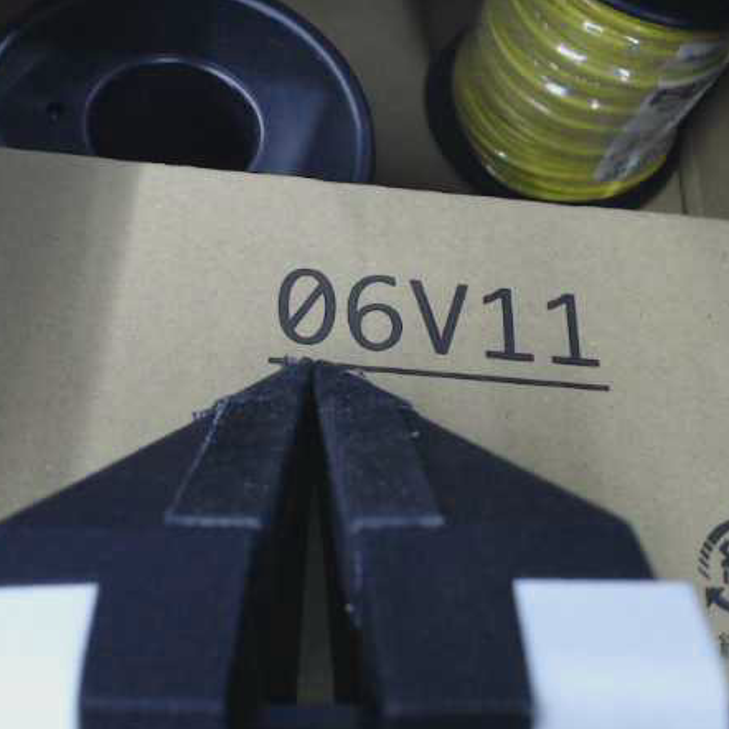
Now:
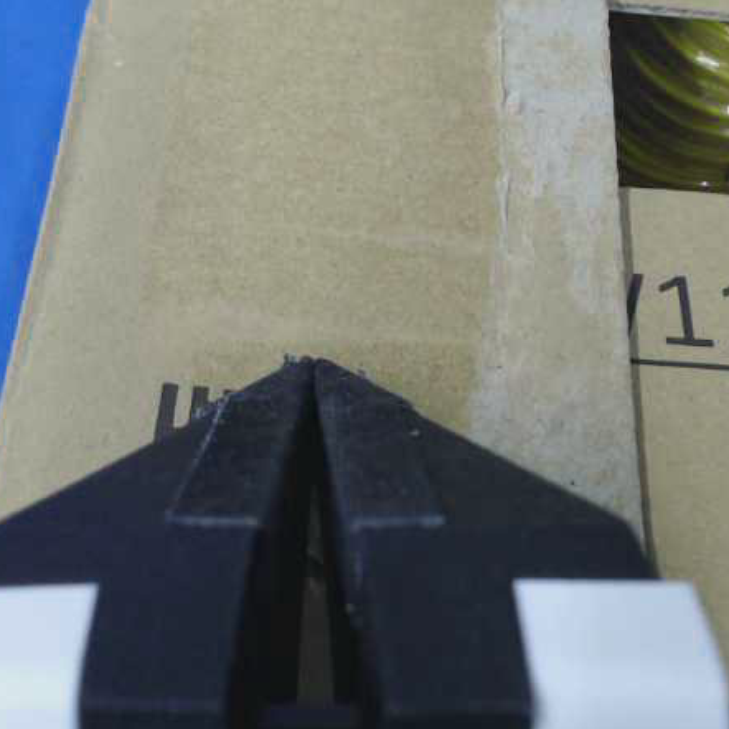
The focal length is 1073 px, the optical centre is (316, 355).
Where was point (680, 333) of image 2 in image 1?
[500, 347]
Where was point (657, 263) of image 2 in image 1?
[482, 274]
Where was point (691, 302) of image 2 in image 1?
[515, 315]
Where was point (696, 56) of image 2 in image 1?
[558, 47]
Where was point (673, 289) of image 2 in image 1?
[497, 301]
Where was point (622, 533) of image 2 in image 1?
on the gripper
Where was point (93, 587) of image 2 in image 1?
on the gripper
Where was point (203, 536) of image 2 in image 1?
on the gripper
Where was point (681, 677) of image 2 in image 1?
on the gripper
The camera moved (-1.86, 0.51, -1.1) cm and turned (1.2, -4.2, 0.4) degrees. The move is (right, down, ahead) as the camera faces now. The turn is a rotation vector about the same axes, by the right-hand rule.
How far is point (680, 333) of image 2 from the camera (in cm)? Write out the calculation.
Same point in image 1: (500, 347)
Lens distortion: small
Without the rotation = (500, 347) rotated by (-1.2, 4.2, -0.4) degrees = (582, 368)
Shift in x = 582 - 680 = -98 px
Pixels from centre = 582 - 316 = 266 px
Depth = (focal length · move right - pixels from centre · move ahead) / shift = (1073 · (-1.86) - 266 · (-1.1)) / (-98) = (-1995.78 - (-292.6)) / (-98) = -1703.18 / (-98) = 17.4 cm
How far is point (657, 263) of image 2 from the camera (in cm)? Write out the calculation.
Same point in image 1: (482, 274)
Lens distortion: small
Without the rotation = (482, 274) rotated by (-1.2, 4.2, -0.4) degrees = (563, 294)
Shift in x = 563 - 657 = -94 px
Pixels from centre = 563 - 316 = 247 px
Depth = (focal length · move right - pixels from centre · move ahead) / shift = (1073 · (-1.86) - 247 · (-1.1)) / (-94) = (-1995.78 - (-271.7)) / (-94) = -1724.08 / (-94) = 18.3 cm
